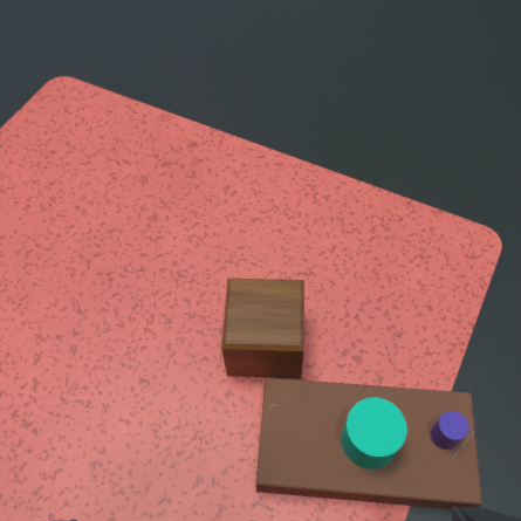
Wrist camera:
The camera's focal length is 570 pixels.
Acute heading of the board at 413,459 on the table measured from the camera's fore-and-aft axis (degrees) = 83°
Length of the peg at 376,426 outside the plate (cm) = 1.7 cm
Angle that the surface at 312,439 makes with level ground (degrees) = 0°
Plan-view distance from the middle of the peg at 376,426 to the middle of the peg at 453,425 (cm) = 2.6 cm
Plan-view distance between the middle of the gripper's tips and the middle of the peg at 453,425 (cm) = 7.4 cm
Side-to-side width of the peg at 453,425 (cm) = 1.0 cm
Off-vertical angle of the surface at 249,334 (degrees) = 90°
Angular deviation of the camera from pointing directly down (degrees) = 33°
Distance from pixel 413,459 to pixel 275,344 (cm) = 6.1 cm
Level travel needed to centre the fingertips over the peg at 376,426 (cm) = 5.3 cm
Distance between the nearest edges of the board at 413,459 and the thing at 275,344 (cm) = 0.4 cm
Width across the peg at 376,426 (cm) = 1.9 cm
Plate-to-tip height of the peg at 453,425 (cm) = 1.2 cm
